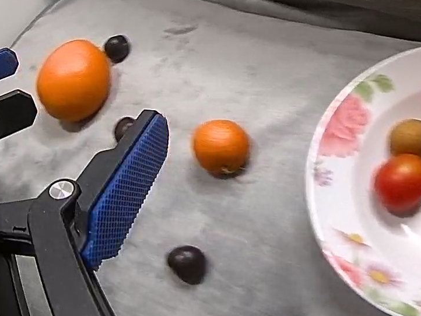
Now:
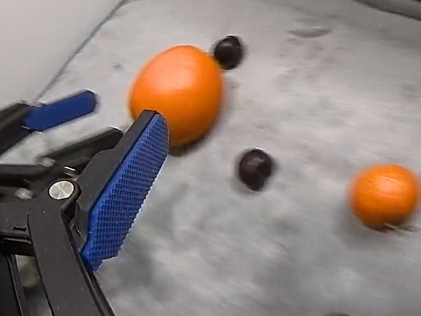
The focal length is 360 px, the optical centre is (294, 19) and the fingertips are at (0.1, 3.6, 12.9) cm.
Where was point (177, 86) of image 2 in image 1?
[73, 69]
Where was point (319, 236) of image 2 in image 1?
[175, 185]
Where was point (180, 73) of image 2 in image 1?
[75, 60]
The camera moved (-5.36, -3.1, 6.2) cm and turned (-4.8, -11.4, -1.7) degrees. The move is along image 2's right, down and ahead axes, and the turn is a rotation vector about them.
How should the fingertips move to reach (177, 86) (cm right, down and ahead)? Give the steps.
In image 1: (73, 69)
Lens distortion: too large to triangulate
Depth by eye ≈ 22.5 cm
Right of the camera ≈ -7.7 cm
Down from the camera ≈ 4.4 cm
From the fingertips = (right, down, depth) - fingertips = (-7.7, 4.4, 22.5) - (0.1, 3.6, 12.9) = (-7.8, 0.8, 9.6) cm
Between the fingers? no
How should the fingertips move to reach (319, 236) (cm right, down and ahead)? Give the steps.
In image 1: (175, 185)
Lens distortion: too large to triangulate
Depth by eye ≈ 17.7 cm
Right of the camera ≈ 1.4 cm
Down from the camera ≈ 12.3 cm
From the fingertips = (right, down, depth) - fingertips = (1.4, 12.3, 17.7) - (0.1, 3.6, 12.9) = (1.3, 8.7, 4.8) cm
Between the fingers? no
